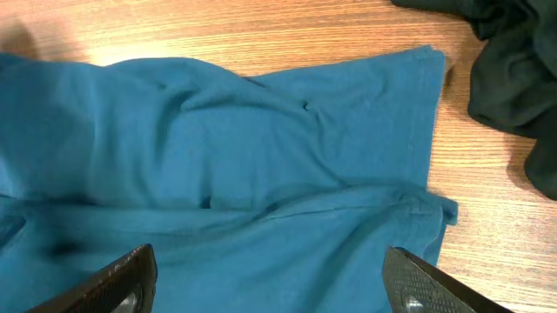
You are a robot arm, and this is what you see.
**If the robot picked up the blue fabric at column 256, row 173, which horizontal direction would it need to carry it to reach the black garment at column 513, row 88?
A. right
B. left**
A.

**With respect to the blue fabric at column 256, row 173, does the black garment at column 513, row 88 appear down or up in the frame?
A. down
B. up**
B.

